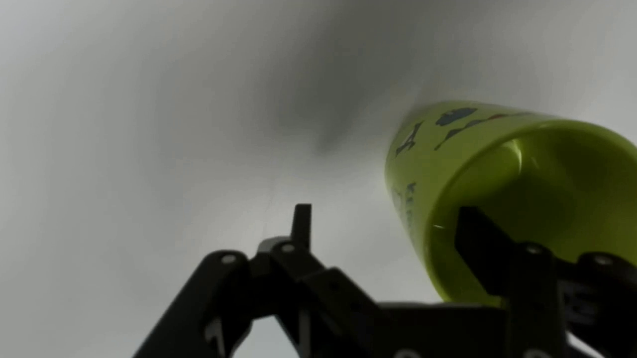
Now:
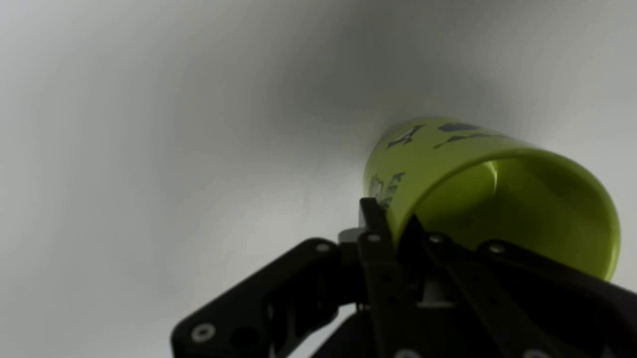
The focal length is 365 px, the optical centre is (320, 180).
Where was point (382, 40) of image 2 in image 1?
[345, 17]
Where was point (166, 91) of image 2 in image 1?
[123, 72]
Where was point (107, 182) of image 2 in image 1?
[65, 168]
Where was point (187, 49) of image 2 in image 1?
[143, 27]
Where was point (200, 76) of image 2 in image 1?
[157, 56]
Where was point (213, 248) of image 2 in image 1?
[178, 236]
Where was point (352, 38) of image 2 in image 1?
[314, 15]
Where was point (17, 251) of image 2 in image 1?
out of view
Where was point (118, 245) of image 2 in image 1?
[79, 234]
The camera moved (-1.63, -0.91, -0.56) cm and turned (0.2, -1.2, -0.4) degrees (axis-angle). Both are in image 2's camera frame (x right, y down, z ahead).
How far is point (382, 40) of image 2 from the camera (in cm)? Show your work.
Match in image 1: (345, 17)
Lens distortion: small
Corrected for the turn = (345, 17) rotated by (-0.2, 1.2, 0.4) degrees = (354, 18)
Disparity in x = 354 - 382 = -28 px
Pixels from centre = 354 - 320 = 34 px
Depth = (focal length * move right - pixels from centre * move ahead) / disparity = (365 * (-1.63) - 34 * (-0.56)) / (-28) = (-594.95 - (-19.04)) / (-28) = -575.91 / (-28) = 20.6 cm
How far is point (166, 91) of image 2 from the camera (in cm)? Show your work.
Match in image 1: (123, 72)
Lens distortion: small
Corrected for the turn = (123, 72) rotated by (-0.2, 1.2, 0.4) degrees = (134, 73)
Disparity in x = 134 - 166 = -32 px
Pixels from centre = 134 - 320 = -186 px
Depth = (focal length * move right - pixels from centre * move ahead) / disparity = (365 * (-1.63) - (-186) * (-0.56)) / (-32) = (-594.95 - 104.16) / (-32) = -699.11 / (-32) = 21.8 cm
